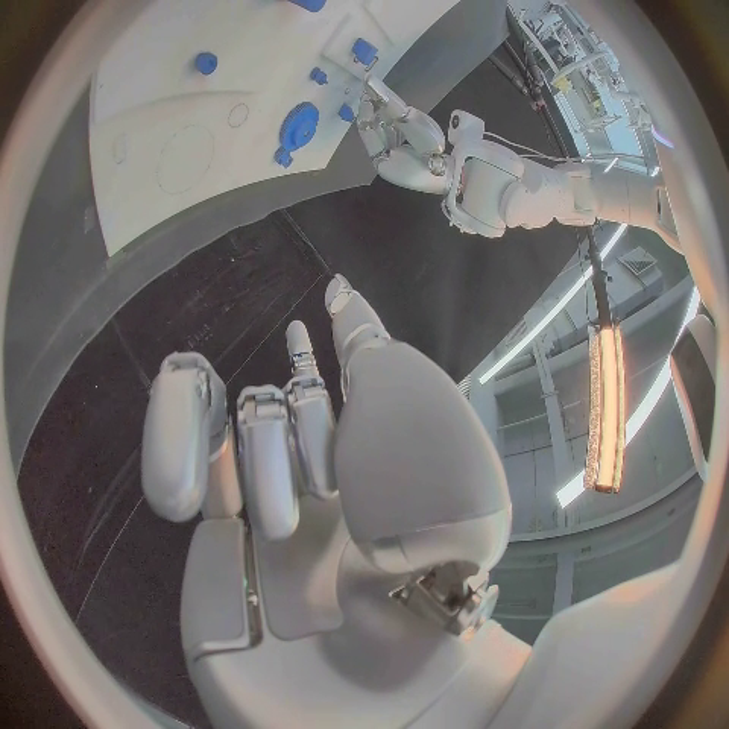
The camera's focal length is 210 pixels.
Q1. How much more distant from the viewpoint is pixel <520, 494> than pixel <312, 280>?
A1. 32.0 in farther.

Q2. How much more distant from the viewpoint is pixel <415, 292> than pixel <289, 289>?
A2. 7.4 in farther.

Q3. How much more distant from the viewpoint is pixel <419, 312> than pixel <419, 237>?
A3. 7.4 in farther.

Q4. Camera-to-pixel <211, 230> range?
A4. Maybe 8.9 in.

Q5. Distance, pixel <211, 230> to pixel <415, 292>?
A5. I'd say 38.7 in.

